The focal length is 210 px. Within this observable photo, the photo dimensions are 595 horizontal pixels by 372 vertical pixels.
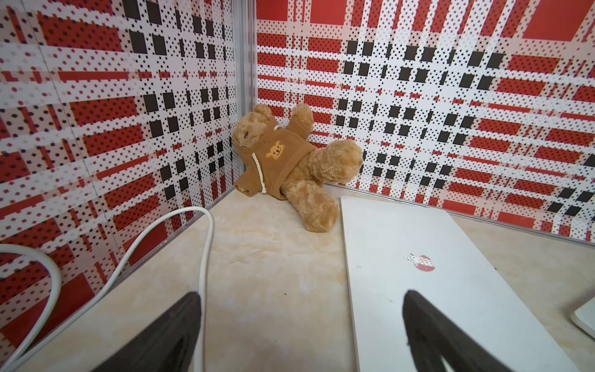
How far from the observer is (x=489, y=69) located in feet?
1.257

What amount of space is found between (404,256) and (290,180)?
21.8cm

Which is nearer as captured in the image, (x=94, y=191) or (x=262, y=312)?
(x=262, y=312)

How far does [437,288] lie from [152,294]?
13.42 inches

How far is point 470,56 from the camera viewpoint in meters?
0.382

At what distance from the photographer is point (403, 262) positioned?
0.953ft

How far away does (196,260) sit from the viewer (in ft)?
0.935

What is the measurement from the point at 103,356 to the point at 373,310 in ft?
0.861

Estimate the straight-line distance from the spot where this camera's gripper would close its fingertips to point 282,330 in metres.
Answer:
0.153

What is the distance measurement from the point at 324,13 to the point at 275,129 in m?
0.231

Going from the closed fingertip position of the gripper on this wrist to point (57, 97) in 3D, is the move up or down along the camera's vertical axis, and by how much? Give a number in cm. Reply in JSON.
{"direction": "up", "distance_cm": 13.1}

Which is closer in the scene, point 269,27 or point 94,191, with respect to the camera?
point 94,191

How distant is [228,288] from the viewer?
253mm

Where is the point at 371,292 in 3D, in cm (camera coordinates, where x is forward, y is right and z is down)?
(24.8, 8.4, 12.1)

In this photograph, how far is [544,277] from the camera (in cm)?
30.5

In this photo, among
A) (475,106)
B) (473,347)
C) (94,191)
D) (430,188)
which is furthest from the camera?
(430,188)

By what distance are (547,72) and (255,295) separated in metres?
0.586

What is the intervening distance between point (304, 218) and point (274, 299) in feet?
0.399

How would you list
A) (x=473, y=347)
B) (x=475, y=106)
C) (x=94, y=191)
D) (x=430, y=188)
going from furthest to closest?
1. (x=430, y=188)
2. (x=475, y=106)
3. (x=94, y=191)
4. (x=473, y=347)

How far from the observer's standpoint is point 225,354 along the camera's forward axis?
196 millimetres

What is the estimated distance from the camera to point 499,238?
0.378 meters

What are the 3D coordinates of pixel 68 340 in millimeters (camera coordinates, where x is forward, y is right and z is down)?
(197, -219, 139)

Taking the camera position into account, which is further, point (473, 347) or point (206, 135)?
point (206, 135)

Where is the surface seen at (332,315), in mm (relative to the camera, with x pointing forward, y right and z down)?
(232, 36, 137)

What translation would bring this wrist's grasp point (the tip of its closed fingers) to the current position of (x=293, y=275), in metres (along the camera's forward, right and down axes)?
(0.178, -0.010, 0.062)

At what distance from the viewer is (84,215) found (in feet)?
0.823

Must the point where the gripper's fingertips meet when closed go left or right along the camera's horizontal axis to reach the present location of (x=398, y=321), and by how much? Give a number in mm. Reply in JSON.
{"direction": "right", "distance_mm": 103}
